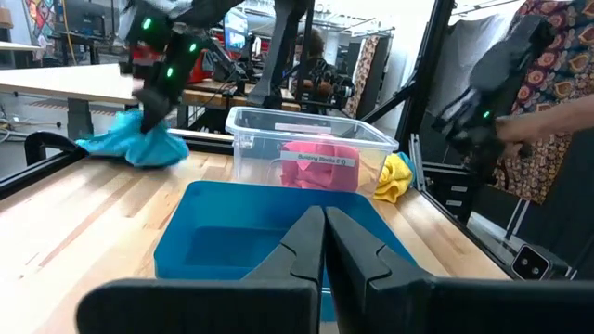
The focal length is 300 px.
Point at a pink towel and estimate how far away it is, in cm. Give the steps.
Pixel: (306, 174)
Edges: (282, 163), (358, 168)
Size in pixels = √((358 − 282)² + (168 − 163)²) = 76 px
Physical size ≈ 11.3 cm
Depth = focal length × physical size ÷ size in pixels = 300 × 11.3 ÷ 76 = 44.6 cm
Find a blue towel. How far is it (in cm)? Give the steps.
Pixel: (155, 148)
Edges: (128, 162), (141, 112)
Size in pixels = √((141 − 128)² + (162 − 112)²) = 52 px
Physical size ≈ 9.8 cm
Depth = focal length × physical size ÷ size in pixels = 300 × 9.8 ÷ 52 = 56.5 cm
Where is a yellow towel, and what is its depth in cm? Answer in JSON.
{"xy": [396, 173], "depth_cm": 65.8}
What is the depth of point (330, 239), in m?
0.088
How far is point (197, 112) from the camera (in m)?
2.094
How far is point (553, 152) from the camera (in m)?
1.908
